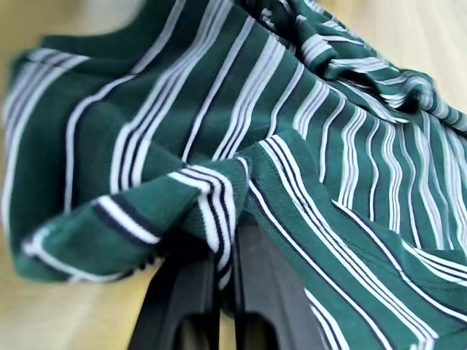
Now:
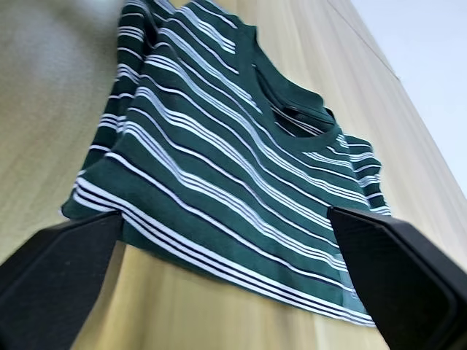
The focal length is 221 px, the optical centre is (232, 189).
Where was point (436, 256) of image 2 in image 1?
on the gripper
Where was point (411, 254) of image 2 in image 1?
on the gripper
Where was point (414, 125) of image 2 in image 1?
out of view
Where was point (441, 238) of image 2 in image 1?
out of view
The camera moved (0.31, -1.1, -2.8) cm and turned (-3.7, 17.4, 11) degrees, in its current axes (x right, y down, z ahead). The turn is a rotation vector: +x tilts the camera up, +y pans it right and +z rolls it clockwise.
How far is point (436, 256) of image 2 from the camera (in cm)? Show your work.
Same point in image 1: it moves with the camera, so can't triangulate
Depth ≈ 5.2 cm
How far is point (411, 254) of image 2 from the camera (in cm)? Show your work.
Same point in image 1: it moves with the camera, so can't triangulate
Depth ≈ 5.3 cm
